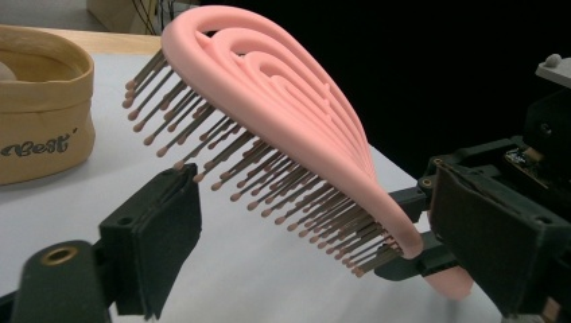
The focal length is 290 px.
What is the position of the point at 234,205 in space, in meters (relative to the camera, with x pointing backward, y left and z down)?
(-0.257, 0.045, 0.038)

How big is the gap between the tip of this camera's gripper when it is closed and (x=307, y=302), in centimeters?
14.1

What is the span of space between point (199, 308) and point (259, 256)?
0.196ft

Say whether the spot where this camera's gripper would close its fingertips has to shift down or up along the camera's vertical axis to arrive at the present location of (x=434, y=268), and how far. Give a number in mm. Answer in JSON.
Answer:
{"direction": "down", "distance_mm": 57}

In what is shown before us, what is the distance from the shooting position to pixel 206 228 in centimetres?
22.8

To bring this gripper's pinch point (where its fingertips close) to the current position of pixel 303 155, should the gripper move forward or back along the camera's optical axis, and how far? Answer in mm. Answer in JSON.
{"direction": "back", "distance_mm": 47}

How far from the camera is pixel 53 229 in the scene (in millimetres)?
181

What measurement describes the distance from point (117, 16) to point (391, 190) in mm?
1722

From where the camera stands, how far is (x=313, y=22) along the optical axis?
43.44 inches

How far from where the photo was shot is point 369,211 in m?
0.080

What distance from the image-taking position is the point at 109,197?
0.213 m

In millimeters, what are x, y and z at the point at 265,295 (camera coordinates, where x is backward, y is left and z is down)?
(-206, 14, 95)

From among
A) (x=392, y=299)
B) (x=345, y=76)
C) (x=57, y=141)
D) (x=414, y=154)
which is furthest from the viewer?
(x=345, y=76)

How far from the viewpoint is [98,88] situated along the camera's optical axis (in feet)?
0.973

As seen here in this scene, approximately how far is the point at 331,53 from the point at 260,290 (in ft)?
3.375

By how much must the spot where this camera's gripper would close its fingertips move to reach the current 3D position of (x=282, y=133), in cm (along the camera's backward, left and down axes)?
(4.9, 1.0, -1.4)

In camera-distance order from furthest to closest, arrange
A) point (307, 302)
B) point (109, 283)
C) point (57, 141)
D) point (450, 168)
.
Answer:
point (307, 302) > point (57, 141) > point (450, 168) > point (109, 283)

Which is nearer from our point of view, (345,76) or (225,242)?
(225,242)

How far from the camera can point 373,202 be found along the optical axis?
7.6 centimetres

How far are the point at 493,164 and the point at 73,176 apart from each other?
287mm

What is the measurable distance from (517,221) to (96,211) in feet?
0.750

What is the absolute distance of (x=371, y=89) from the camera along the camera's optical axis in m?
1.036

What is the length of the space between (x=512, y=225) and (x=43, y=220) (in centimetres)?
23.6

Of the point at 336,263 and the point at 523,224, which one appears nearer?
the point at 523,224

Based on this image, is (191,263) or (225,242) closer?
(191,263)

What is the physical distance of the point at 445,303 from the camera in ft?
0.889

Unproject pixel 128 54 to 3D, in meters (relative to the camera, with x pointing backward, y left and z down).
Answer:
(-0.367, 0.199, -0.136)
